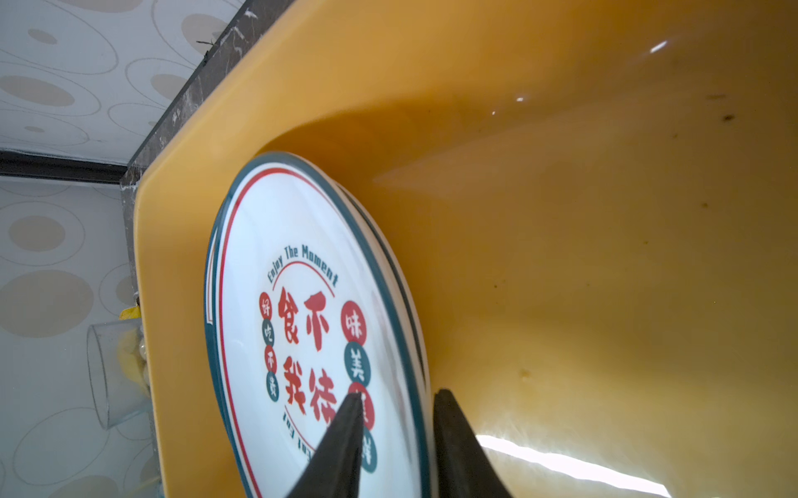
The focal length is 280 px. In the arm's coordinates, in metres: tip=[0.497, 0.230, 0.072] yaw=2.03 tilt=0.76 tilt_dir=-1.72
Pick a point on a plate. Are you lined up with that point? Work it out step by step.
Plate: pixel (314, 330)
Where the gripper would land if lowered vertically: (398, 404)
Gap right in the picture ≈ -0.062 m
Gap up in the picture ≈ 0.008 m
Picture right, in the arm's axes = (cos(yaw), sin(yaw)) = (cos(2.03), sin(2.03)) = (-0.443, 0.896)
Picture up, in the arm's axes = (-sin(yaw), cos(yaw)) = (-0.896, -0.443)
Move = gap right · picture right + gap up · picture up = -0.062 · (-0.443, 0.896) + 0.008 · (-0.896, -0.443) = (0.020, -0.059) m
Goal = tip + move = (0.497, 0.230) + (0.020, -0.059) = (0.517, 0.171) m
Distance to move = √(0.020² + (-0.059)²) = 0.062 m
Lined up (within 0.02 m)? 0.062 ≥ 0.02, so no
